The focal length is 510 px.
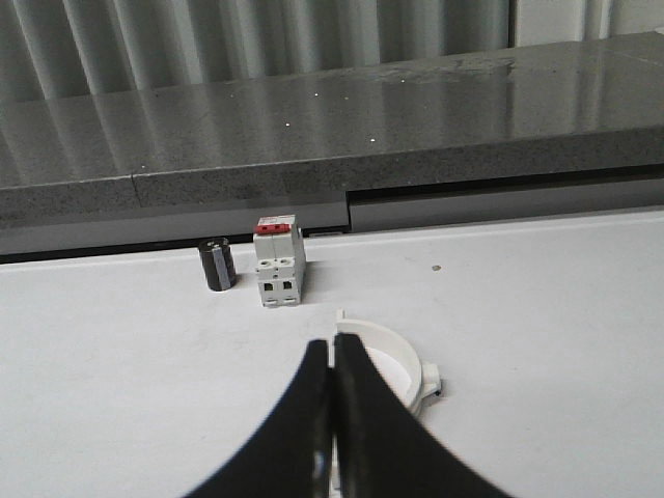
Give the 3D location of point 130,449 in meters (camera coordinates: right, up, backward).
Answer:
(-0.132, -0.141, -0.342)

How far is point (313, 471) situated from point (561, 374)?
340 mm

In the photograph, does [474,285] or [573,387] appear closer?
[573,387]

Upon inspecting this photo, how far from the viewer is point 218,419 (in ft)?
1.169

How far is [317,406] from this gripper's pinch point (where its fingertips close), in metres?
0.033

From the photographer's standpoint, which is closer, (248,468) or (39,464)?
(248,468)

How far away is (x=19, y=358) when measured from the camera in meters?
0.446

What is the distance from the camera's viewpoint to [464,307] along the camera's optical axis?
1.441 ft

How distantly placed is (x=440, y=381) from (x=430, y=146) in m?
0.260

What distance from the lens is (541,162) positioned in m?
0.527

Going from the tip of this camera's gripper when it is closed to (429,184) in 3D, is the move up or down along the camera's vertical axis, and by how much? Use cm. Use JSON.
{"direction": "up", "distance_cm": 8.8}

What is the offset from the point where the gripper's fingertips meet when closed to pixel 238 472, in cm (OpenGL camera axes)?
(-1.5, 0.2, 5.0)

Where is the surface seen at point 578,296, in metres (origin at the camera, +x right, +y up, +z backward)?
(0.211, -0.050, -0.435)

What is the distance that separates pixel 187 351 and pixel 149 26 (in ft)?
2.840

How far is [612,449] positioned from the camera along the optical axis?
0.298 m

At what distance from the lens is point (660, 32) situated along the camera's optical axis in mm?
1008

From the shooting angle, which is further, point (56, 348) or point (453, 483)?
point (56, 348)

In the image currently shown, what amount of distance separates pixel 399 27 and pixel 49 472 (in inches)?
38.26

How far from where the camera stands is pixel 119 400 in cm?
38.4

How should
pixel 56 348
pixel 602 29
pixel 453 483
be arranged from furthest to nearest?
pixel 602 29, pixel 56 348, pixel 453 483

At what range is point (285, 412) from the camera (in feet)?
0.269

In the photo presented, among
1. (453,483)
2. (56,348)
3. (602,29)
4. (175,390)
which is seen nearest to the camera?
(453,483)

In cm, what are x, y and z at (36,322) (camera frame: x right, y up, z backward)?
(-28.0, -8.2, -49.5)

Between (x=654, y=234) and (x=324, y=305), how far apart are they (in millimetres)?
335

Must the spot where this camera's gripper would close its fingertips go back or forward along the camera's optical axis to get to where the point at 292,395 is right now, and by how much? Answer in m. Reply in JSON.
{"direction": "back", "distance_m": 0.029}

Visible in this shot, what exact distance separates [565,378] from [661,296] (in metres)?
0.138

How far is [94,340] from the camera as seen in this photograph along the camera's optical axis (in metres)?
0.458
